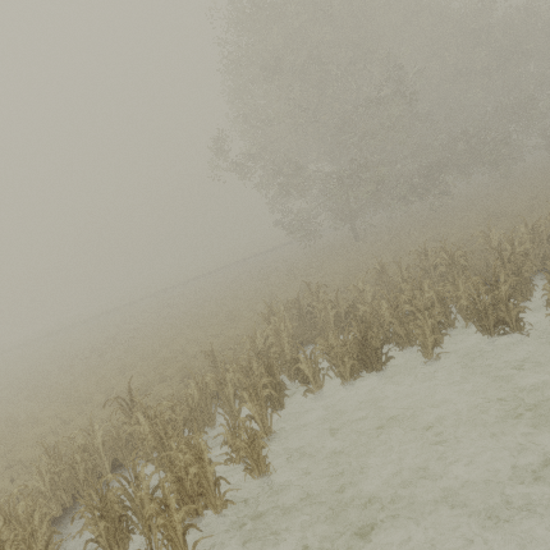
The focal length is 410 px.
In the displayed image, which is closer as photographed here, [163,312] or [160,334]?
[160,334]

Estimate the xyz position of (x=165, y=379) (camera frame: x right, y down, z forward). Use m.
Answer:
(-4.20, 3.95, 15.08)

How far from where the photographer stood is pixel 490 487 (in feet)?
22.5

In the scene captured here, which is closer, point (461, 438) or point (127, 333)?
point (461, 438)

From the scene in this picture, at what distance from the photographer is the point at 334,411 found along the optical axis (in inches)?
405

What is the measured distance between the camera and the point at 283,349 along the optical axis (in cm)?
1153

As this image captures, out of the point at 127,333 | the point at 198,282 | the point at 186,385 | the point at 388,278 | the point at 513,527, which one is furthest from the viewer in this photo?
the point at 198,282

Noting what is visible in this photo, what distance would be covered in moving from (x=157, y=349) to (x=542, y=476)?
49.7 ft

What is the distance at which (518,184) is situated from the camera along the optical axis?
30.5 meters

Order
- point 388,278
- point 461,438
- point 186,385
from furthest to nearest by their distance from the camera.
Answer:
point 388,278
point 186,385
point 461,438

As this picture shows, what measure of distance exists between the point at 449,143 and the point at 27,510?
2953 centimetres

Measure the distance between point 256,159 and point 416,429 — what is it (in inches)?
819

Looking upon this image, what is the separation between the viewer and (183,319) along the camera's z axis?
25.5m

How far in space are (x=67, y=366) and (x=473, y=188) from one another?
31685mm

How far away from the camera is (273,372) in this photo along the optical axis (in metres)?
10.3

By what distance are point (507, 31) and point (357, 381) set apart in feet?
86.7

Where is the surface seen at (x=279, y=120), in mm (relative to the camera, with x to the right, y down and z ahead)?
(108, -8423, 22555)

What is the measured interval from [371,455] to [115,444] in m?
5.93

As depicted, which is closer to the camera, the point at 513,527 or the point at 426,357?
the point at 513,527

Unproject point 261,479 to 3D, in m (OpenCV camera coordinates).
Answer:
(-0.31, 3.98, 8.00)

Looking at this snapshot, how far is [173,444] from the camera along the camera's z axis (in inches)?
314

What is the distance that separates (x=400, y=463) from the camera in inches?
315

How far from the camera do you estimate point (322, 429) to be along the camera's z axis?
9684 millimetres
